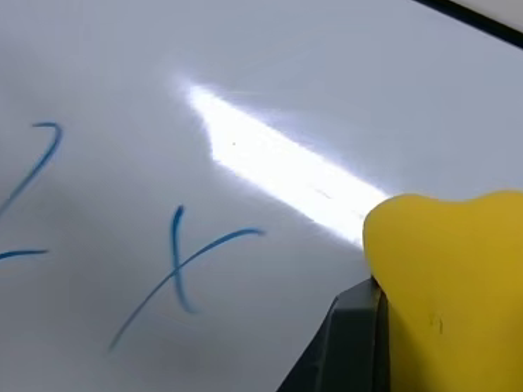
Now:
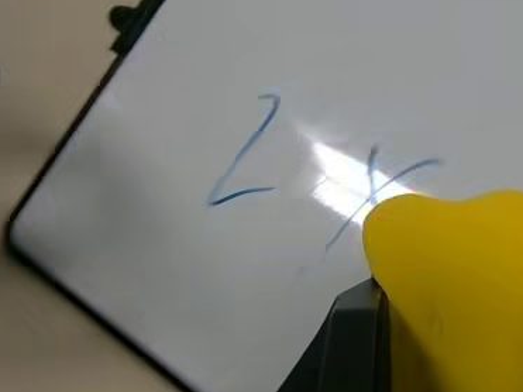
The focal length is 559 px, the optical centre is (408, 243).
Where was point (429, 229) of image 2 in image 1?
moved
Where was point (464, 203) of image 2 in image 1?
moved
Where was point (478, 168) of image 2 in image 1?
hidden
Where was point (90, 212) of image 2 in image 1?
out of view
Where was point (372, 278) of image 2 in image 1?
on the gripper
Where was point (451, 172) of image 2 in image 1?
hidden
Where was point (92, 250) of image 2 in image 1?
out of view
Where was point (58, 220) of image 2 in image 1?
out of view
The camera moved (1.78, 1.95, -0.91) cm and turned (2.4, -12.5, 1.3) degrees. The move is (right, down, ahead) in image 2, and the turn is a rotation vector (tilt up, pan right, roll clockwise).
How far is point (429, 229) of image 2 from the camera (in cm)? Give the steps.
In image 1: it moved, so can't triangulate
Depth by eye: about 9.7 cm
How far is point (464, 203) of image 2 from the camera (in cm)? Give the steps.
In image 1: it moved, so can't triangulate
Depth by eye: about 9.9 cm
